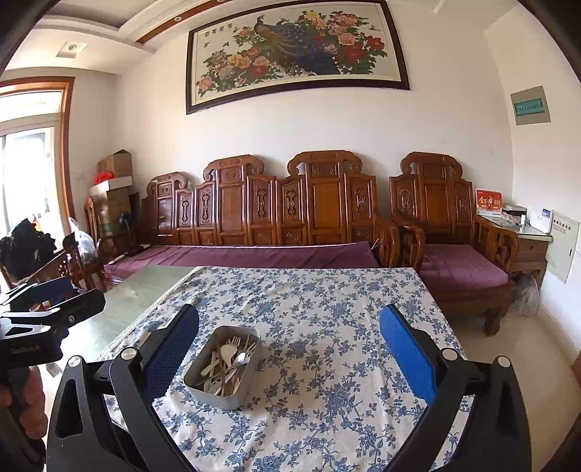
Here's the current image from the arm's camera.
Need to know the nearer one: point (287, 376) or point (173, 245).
point (287, 376)
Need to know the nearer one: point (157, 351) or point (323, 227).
point (157, 351)
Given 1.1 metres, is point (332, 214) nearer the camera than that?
no
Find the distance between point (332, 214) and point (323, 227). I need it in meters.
0.11 metres
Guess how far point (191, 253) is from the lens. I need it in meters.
1.56 metres
